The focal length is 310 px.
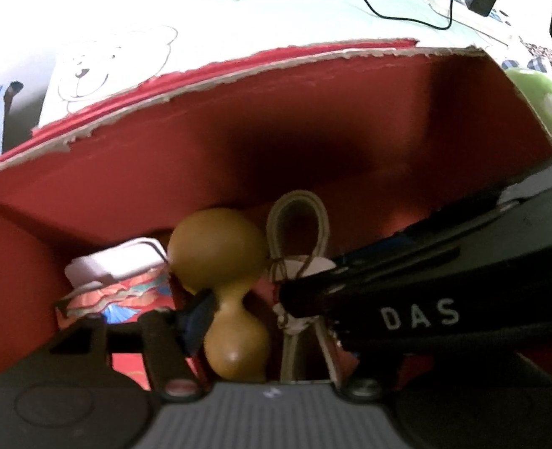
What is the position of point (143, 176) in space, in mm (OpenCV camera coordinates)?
(-69, -25, 151)

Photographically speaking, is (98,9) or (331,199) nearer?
(331,199)

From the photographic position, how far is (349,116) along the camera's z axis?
0.167m

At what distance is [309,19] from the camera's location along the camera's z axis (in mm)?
340

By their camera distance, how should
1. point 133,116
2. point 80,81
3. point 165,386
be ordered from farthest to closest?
point 80,81 > point 133,116 > point 165,386

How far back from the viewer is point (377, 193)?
24.3 centimetres

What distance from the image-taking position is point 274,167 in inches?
7.52

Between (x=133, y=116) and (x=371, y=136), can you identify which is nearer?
(x=133, y=116)

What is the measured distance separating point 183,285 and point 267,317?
60mm

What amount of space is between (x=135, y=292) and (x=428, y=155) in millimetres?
237

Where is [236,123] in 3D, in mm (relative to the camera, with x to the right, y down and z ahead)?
(-18, -47, 142)

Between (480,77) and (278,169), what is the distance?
0.476 feet

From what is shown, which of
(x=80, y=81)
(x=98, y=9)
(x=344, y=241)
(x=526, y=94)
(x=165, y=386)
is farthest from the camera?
(x=98, y=9)

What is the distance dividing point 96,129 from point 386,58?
0.134 meters

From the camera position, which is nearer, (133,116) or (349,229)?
(133,116)

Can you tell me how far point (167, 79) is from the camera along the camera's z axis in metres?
0.110

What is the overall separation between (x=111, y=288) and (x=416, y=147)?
246 mm

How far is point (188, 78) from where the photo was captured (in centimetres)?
11.1

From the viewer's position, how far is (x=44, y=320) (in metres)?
0.137

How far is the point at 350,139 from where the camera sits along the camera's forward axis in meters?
0.190

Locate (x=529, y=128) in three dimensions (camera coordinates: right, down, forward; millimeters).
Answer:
(143, -53, 127)

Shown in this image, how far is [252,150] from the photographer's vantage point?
16.6 cm

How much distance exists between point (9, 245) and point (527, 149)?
294mm
